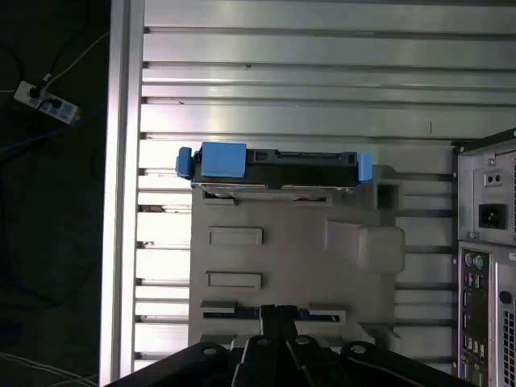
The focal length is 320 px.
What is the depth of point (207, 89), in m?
0.342
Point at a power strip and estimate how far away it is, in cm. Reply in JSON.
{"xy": [67, 113], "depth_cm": 112.8}
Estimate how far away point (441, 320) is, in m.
0.332
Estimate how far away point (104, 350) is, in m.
0.331
